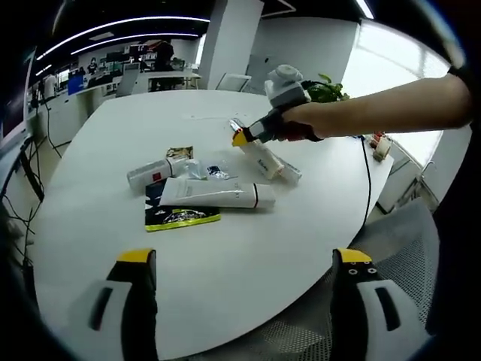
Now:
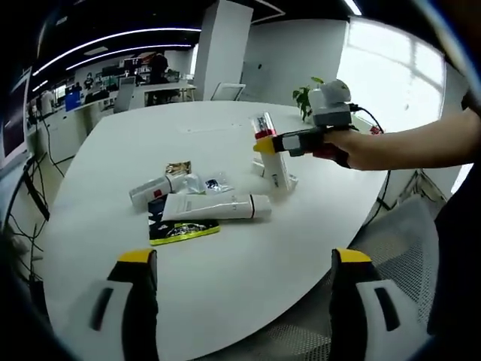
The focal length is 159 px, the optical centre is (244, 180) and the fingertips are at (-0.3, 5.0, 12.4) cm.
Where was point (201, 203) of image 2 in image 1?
[202, 189]
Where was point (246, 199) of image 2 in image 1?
[249, 188]
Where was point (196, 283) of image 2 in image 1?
[194, 275]
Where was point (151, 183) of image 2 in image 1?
[151, 166]
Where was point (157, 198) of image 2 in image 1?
[156, 181]
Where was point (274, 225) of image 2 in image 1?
[276, 215]
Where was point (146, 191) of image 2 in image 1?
[145, 173]
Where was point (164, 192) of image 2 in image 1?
[163, 176]
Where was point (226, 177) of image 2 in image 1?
[229, 165]
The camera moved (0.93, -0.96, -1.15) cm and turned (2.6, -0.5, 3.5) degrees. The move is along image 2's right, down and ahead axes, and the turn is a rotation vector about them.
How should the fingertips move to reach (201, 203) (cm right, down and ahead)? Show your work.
Same point in image 1: (202, 189)
Lens distortion: small
Without the rotation = (202, 189) rotated by (-2.6, 0.5, -3.5) degrees = (204, 199)
Parallax in y = 199 - 203 = -4 px, too small to triangulate
Estimated depth ≈ 26.4 cm
Right of the camera ≈ -7.4 cm
Down from the camera ≈ 4.0 cm
Offset = (right, down, depth) - fingertips = (-7.4, 4.0, 26.4) - (-0.3, 5.0, 12.4) = (-7.1, -1.0, 14.0) cm
If I closed now, would that point be between the fingertips? no
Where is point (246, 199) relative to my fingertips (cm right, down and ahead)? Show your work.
Same point in image 1: (249, 188)
Lens distortion: small
Without the rotation = (249, 188) rotated by (-2.6, 0.5, -3.5) degrees = (251, 195)
Parallax in x = 251 - 246 = 5 px, too small to triangulate
Estimated depth ≈ 27.7 cm
Right of the camera = (x - centre x) × depth / focal length = (246 - 244) × 27.7 / 159 = 0.3 cm
Down from the camera = (y - centre y) × depth / focal length = (199 - 180) × 27.7 / 159 = 3.3 cm
Offset = (right, down, depth) - fingertips = (0.3, 3.3, 27.7) - (-0.3, 5.0, 12.4) = (0.6, -1.7, 15.3) cm
If I closed now, would that point be between the fingertips? no
